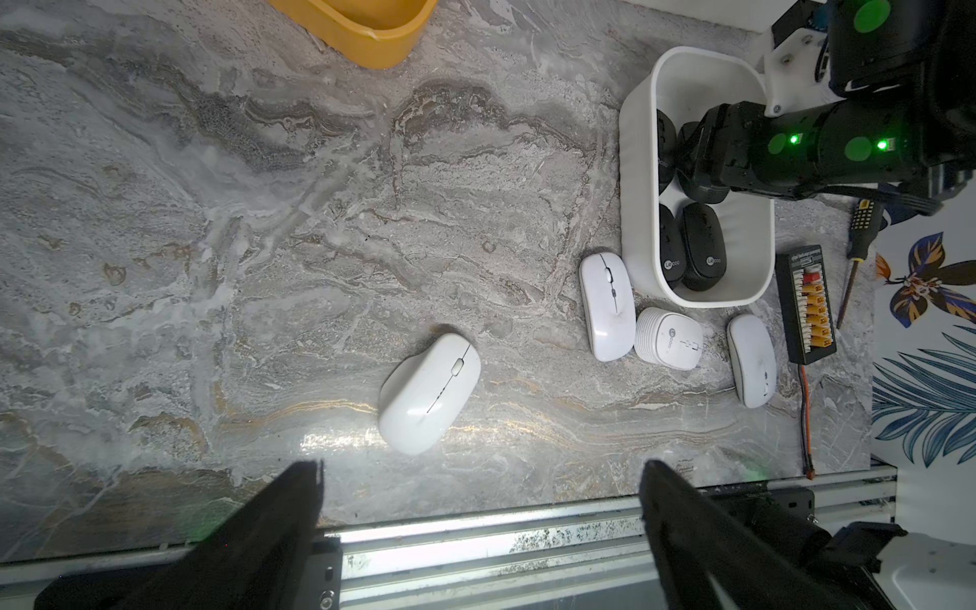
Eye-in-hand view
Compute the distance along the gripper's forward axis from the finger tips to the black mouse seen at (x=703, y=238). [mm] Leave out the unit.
317

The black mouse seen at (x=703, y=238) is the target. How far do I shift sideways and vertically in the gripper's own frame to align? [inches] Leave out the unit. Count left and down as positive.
-10.1, 1.6

